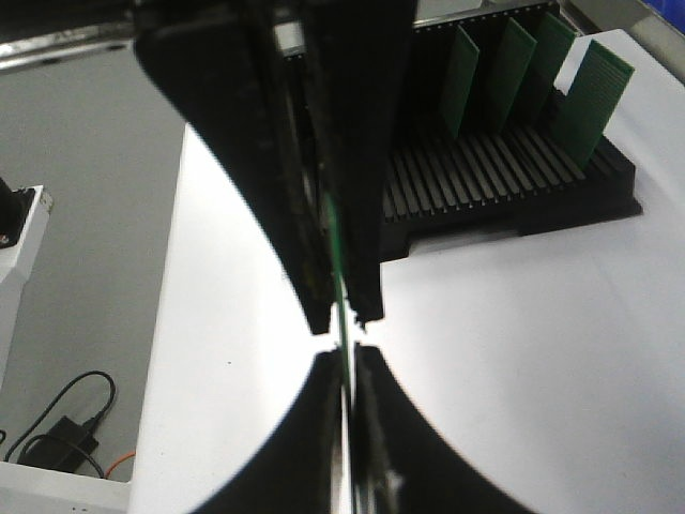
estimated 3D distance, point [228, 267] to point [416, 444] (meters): 0.359
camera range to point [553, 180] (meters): 0.382
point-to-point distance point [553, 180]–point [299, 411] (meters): 0.344
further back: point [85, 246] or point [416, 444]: point [85, 246]
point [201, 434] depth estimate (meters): 0.328
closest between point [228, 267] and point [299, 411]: point [299, 411]
